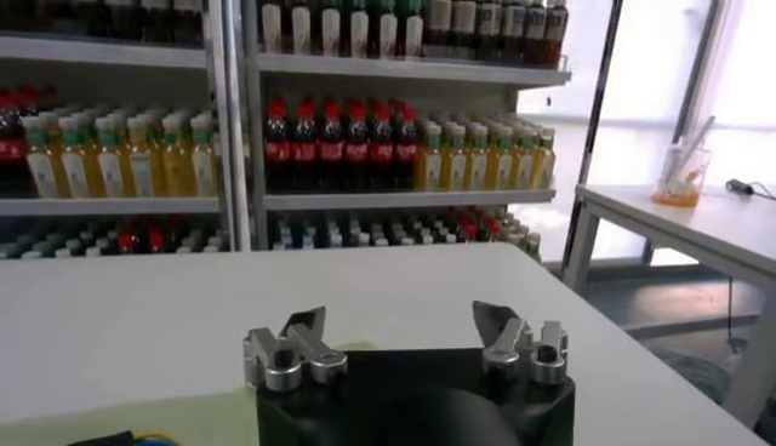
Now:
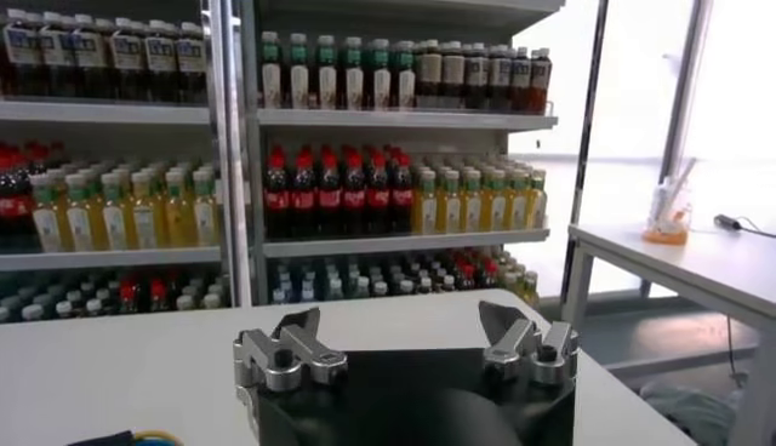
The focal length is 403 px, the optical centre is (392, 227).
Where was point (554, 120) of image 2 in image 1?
[567, 76]
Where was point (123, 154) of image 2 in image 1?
[117, 98]
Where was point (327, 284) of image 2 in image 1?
[328, 239]
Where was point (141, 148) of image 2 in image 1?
[137, 95]
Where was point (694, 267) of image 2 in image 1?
[705, 228]
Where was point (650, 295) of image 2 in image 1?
[651, 263]
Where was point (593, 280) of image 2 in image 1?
[597, 244]
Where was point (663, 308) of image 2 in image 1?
[663, 276]
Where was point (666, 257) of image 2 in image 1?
[676, 218]
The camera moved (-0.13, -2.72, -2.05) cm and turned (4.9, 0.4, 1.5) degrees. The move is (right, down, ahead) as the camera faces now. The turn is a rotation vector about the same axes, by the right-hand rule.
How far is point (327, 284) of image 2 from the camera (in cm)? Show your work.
In image 1: (328, 239)
Lens distortion: small
Corrected for the turn = (328, 239) rotated by (-4.9, -0.4, -1.5) degrees = (325, 275)
Shift in y = 275 − 284 = -9 px, too small to triangulate
Depth ≈ 119.4 cm
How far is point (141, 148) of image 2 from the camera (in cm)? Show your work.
In image 1: (137, 95)
Lens distortion: small
Corrected for the turn = (137, 95) rotated by (-4.9, -0.4, -1.5) degrees = (136, 138)
Shift in y = 138 − 148 = -10 px
Pixels from centre = 138 − 227 = -89 px
Depth = (focal length × move down − pixels from centre × move ahead) / shift = (403 × (-2.72) − (-89) × (-2.05)) / (-10) = (-1096.16 − 182.45) / (-10) = -1278.61 / (-10) = 127.9 cm
